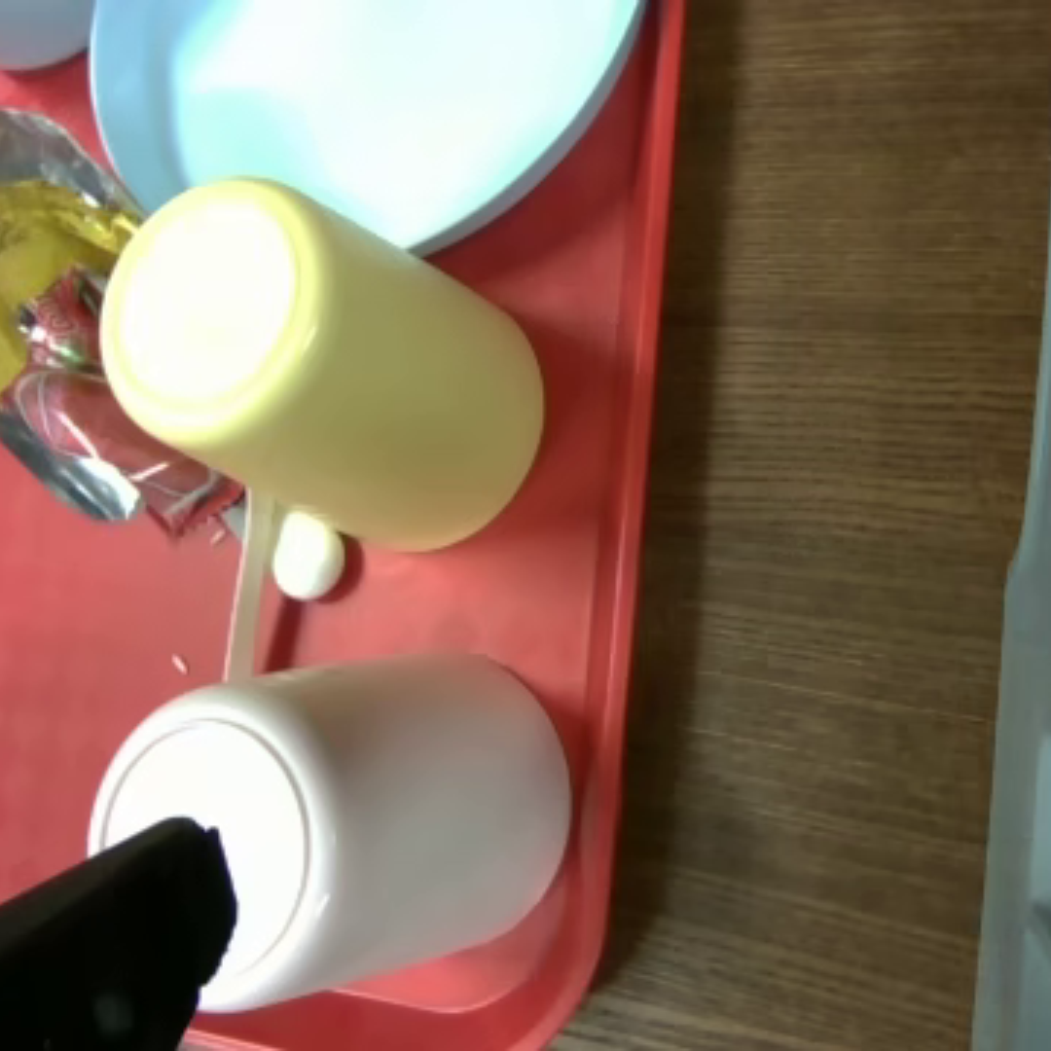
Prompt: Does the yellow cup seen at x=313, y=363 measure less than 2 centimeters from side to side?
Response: No.

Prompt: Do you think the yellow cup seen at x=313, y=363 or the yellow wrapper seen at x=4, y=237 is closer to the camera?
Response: The yellow cup.

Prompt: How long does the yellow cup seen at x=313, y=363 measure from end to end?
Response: 10.1 centimeters.

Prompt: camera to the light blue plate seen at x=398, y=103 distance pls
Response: 28.0 centimeters.

